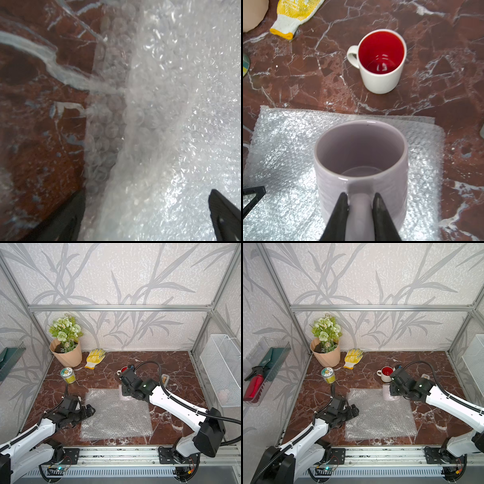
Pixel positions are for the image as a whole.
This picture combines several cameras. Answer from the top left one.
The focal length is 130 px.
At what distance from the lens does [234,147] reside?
158 millimetres

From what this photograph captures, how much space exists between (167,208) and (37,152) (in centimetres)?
12.3

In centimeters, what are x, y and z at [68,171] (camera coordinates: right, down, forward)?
(-3.4, 3.2, 9.9)

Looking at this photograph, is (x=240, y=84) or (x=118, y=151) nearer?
(x=118, y=151)

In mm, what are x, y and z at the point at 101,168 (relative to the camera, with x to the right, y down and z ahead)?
(-13, 33, 106)

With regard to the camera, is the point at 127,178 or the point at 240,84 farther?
the point at 240,84

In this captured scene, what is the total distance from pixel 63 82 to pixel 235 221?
0.119 m

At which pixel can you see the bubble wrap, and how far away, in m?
(204,125), 0.135 m

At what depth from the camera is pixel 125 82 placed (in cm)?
10.3

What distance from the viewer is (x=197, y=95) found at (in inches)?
4.96

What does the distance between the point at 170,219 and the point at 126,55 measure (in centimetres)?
15.3

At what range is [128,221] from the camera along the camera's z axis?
11.8cm

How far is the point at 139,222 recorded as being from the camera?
122 millimetres

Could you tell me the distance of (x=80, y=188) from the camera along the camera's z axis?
103 millimetres

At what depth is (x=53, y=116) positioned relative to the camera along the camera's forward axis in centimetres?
9.2

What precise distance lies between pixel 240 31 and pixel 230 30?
0.81 inches

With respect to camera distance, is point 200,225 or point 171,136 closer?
point 171,136

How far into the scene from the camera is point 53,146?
9.4 centimetres
